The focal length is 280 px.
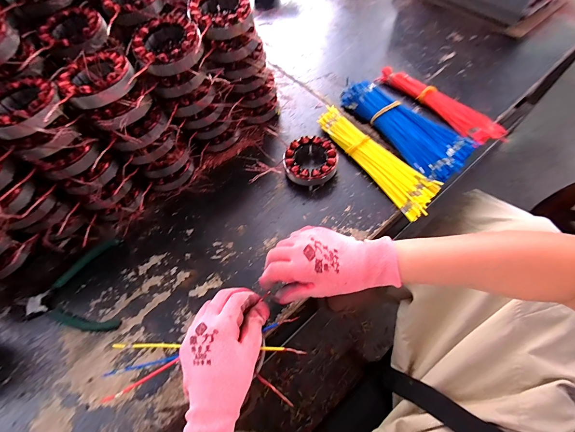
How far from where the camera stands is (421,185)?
1.424 feet

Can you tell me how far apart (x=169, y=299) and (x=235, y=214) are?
155 millimetres

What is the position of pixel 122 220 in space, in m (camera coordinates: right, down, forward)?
(-0.256, 0.006, 0.434)

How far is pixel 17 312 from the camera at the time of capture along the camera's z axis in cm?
38.9

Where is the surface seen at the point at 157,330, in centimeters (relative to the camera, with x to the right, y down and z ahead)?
(-16.8, 14.9, 36.3)

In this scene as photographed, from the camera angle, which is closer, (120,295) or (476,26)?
(120,295)

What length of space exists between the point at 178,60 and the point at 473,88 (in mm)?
541

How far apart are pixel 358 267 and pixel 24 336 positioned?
0.445 metres

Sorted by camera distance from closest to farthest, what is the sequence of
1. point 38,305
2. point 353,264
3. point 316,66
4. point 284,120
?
point 353,264 → point 38,305 → point 284,120 → point 316,66

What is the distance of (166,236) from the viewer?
0.434 m

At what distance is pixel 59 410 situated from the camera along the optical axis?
32.5cm

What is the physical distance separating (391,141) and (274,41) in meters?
0.387

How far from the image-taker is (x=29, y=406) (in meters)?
0.331

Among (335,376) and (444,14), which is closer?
(444,14)

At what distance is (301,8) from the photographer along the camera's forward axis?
748mm

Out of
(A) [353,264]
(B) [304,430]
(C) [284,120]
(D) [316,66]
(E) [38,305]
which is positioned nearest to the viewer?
(A) [353,264]

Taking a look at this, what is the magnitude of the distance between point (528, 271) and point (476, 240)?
52 millimetres

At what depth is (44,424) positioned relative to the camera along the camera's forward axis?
31.9 cm

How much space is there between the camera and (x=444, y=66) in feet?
1.907

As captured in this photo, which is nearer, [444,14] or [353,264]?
[353,264]

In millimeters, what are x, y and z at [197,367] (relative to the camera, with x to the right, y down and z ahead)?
(-87, 146, 270)

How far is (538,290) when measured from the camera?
27.5 centimetres

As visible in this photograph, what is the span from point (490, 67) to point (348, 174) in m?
0.405
